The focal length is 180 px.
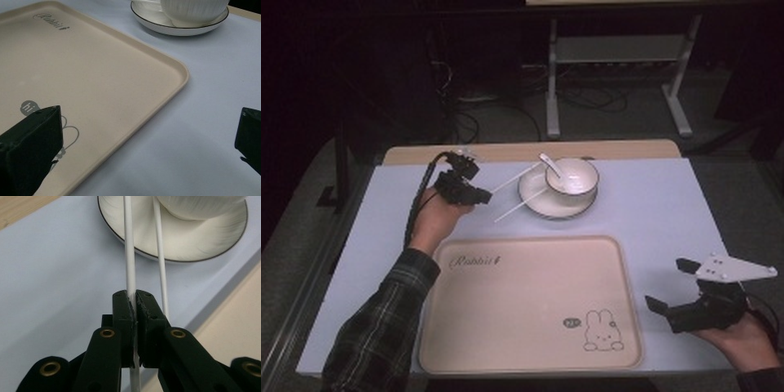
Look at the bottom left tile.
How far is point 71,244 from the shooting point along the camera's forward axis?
0.710 feet

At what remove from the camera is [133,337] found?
3.23 inches

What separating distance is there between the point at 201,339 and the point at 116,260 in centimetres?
13.1

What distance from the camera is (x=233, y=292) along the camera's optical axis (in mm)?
212

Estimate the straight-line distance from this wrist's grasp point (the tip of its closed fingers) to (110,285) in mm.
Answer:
95

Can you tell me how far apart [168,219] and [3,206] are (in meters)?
0.229

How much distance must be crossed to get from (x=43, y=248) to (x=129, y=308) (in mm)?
175

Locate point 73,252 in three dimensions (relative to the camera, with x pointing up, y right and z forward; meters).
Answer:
(0.051, -0.070, 0.213)

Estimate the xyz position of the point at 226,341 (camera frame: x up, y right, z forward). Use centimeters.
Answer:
(-5.0, 10.0, 19.5)

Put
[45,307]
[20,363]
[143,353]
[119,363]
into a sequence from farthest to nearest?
[45,307] → [20,363] → [143,353] → [119,363]

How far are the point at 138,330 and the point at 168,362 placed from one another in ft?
0.081

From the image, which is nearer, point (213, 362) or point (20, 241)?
point (213, 362)

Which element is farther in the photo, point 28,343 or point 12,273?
point 12,273

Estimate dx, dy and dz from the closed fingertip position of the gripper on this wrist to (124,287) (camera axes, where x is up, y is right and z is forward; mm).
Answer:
(14, -8, 92)

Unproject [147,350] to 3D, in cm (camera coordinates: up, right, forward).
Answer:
(-2.5, 0.7, 7.9)

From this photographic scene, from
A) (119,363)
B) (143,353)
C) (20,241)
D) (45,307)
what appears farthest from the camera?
(20,241)

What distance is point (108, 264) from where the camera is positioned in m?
0.213

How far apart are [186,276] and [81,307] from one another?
0.424 feet

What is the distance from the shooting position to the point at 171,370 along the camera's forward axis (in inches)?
2.71

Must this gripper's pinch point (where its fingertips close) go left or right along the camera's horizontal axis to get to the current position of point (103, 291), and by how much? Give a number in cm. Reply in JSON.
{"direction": "left", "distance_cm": 3.2}

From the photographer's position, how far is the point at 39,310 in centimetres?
18.3

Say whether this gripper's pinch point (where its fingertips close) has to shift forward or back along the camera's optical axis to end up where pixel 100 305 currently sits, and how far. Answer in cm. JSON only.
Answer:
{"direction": "forward", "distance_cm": 8.1}

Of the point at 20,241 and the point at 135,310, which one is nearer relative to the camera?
the point at 135,310

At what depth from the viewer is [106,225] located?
23.2cm

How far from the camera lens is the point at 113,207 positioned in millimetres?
227

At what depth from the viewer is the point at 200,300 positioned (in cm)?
21.1

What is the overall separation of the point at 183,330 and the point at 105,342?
33 mm
